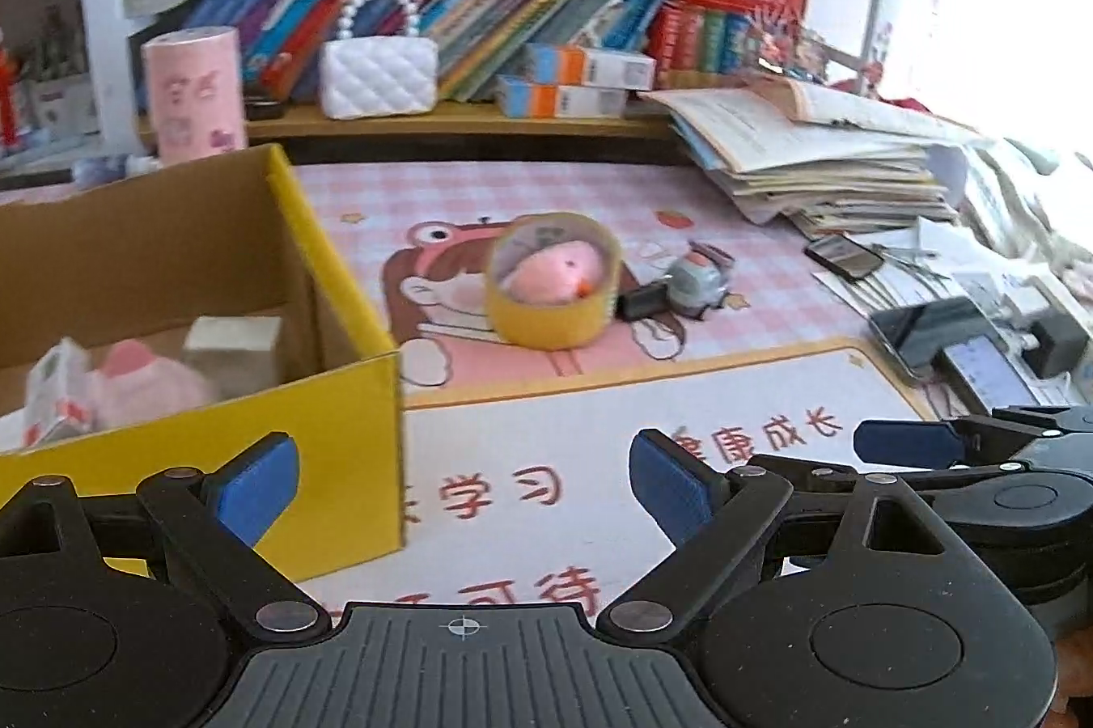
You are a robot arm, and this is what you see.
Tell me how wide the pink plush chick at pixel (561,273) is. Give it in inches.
Around 1.5 inches
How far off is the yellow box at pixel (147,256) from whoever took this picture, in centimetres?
Around 33.8 centimetres
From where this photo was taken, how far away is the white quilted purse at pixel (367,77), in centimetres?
Around 60.4 centimetres
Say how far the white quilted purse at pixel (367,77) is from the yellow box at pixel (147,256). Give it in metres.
Around 0.348 metres
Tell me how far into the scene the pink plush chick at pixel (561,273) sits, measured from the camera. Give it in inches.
Around 14.2 inches
